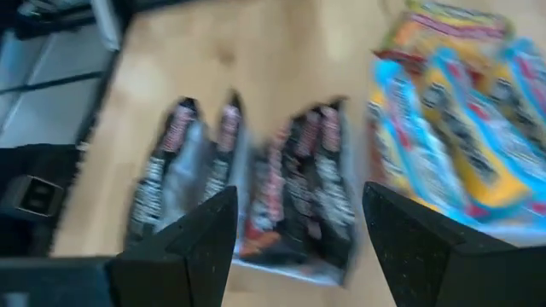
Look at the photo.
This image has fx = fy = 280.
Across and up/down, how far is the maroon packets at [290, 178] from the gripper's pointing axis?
0.1 inches to the right, 1.4 inches down
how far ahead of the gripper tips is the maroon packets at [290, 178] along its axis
Approx. 3.6 inches
